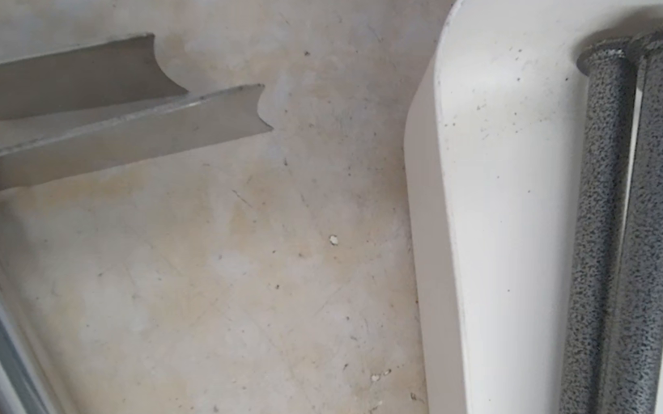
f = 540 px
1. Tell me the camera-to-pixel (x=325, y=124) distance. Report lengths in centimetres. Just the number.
26.1
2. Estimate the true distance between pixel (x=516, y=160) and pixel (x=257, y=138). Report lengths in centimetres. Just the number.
12.6
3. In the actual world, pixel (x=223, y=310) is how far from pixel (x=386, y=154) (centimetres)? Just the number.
10.1
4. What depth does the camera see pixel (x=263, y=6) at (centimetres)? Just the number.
26.4
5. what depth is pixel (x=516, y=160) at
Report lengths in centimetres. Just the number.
26.8
